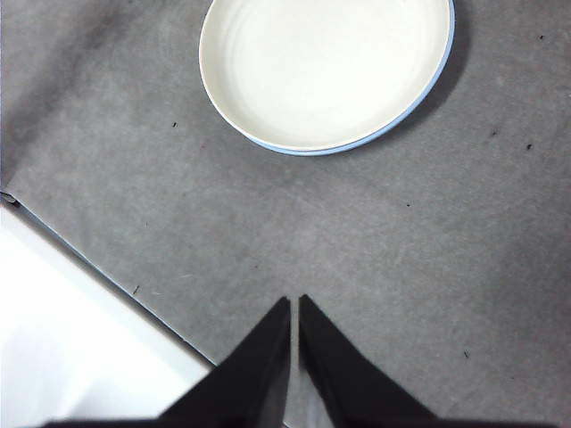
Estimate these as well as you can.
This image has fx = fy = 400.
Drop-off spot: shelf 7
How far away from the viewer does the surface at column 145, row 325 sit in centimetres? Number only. 34.2
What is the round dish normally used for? Holding or serving food.
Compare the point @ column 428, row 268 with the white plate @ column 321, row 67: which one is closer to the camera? point @ column 428, row 268
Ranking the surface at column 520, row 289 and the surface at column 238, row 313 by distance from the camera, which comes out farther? surface at column 238, row 313
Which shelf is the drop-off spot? The drop-off spot is shelf 7.
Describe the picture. A pale, shallow dish with a blue outer edge sits on a speckled grey surface, with a white object at the lower left and dark gripper fingers at the bottom.
